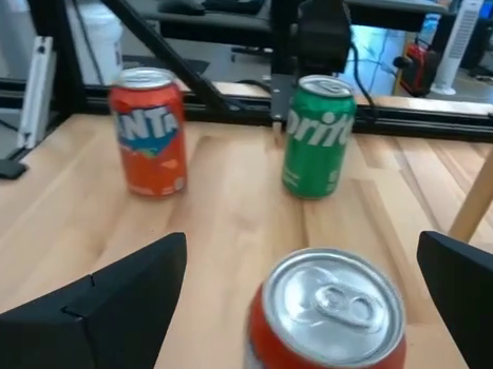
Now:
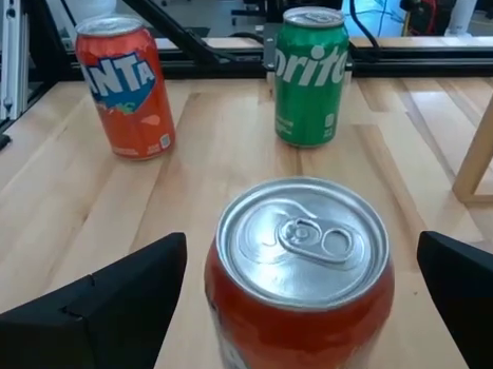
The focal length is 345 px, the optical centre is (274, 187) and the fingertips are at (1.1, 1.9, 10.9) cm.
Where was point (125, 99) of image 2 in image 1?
[149, 144]
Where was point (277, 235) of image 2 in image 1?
[311, 298]
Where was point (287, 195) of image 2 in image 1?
[319, 263]
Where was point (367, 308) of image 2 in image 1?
out of view
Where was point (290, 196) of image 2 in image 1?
[321, 264]
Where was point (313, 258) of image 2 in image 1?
[342, 321]
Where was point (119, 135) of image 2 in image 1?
[138, 175]
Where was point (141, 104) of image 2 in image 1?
[163, 150]
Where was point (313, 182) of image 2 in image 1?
[340, 253]
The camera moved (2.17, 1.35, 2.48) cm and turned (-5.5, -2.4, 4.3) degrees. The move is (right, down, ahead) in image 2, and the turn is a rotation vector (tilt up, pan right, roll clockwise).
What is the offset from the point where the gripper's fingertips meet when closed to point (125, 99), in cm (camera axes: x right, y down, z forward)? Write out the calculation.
Same point in image 1: (149, 144)
Lens distortion: small
Corrected for the turn = (149, 144) rotated by (5.5, 2.4, -4.3) degrees = (159, 120)
Shift in x = 159 - 125 = 34 px
Pixels from centre = 159 - 274 = -115 px
Depth = (focal length × move right - pixels from centre × move ahead) / shift = (345 × 2.17 - (-115) × 2.48) / 34 = (748.65 - (-285.2)) / 34 = 1033.85 / 34 = 30.4 cm
Right of the camera = (x - centre x) × depth / focal length = (125 - 274) × 30.4 / 345 = -13.1 cm
Down from the camera = (y - centre y) × depth / focal length = (99 - 187) × 30.4 / 345 = -7.8 cm
From the fingertips = (right, down, depth) - fingertips = (-13.1, -7.8, 30.4) - (1.1, 1.9, 10.9) = (-14.2, -9.7, 19.5) cm
Between the fingers? no
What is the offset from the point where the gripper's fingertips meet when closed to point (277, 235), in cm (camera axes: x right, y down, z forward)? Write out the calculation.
Same point in image 1: (311, 298)
Lens distortion: small
Corrected for the turn = (311, 298) rotated by (5.5, 2.4, -4.3) degrees = (331, 259)
Shift in x = 331 - 277 = 54 px
Pixels from centre = 331 - 274 = 57 px
Depth = (focal length × move right - pixels from centre × move ahead) / shift = (345 × 2.17 - 57 × 2.48) / 54 = (748.65 - 141.36) / 54 = 607.29 / 54 = 11.2 cm
Right of the camera = (x - centre x) × depth / focal length = (277 - 274) × 11.2 / 345 = 0.1 cm
Down from the camera = (y - centre y) × depth / focal length = (235 - 187) × 11.2 / 345 = 1.6 cm
From the fingertips = (right, down, depth) - fingertips = (0.1, 1.6, 11.2) - (1.1, 1.9, 10.9) = (-1.0, -0.3, 0.3) cm
Between the fingers? yes
